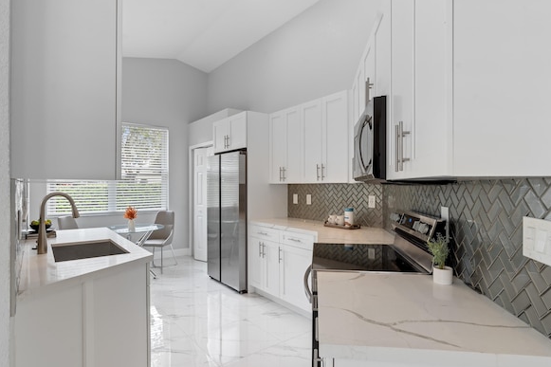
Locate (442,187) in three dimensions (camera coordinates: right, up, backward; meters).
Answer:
(0.85, -0.02, -1.74)

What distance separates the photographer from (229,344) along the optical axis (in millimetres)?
2682

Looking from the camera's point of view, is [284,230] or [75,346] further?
[284,230]

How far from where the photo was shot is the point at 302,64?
4173mm

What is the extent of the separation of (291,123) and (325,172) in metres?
0.76

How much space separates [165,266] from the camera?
17.4 feet

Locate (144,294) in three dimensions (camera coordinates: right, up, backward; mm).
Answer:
(-776, -658, -2011)

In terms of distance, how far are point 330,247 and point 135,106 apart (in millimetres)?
4483

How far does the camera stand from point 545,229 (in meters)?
0.93

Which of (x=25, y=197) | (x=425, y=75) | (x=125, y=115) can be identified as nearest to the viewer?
(x=425, y=75)

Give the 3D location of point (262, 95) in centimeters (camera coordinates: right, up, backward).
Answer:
(-19, 125, -483)

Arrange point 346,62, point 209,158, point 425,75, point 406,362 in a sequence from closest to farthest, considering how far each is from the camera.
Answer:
point 406,362
point 425,75
point 346,62
point 209,158

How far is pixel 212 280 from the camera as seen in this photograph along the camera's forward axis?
4.51m

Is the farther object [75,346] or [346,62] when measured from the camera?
[346,62]

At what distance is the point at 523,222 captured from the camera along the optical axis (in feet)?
3.41

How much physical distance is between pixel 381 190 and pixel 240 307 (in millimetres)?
1858

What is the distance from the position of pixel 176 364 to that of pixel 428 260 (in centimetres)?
185

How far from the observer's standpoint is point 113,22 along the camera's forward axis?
3.67 feet

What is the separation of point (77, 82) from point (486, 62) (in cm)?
119

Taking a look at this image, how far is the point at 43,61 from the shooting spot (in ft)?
3.30

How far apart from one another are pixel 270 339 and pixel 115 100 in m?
2.31

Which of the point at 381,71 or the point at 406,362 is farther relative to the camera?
the point at 381,71

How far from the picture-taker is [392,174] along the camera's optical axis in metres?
1.48
